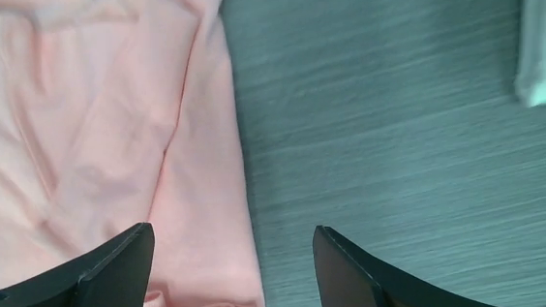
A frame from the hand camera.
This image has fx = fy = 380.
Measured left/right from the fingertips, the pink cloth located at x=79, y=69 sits 4.1 inches left.
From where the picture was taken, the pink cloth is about 9.9 inches away.
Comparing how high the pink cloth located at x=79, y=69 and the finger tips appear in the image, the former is higher.
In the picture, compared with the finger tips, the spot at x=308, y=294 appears lower.
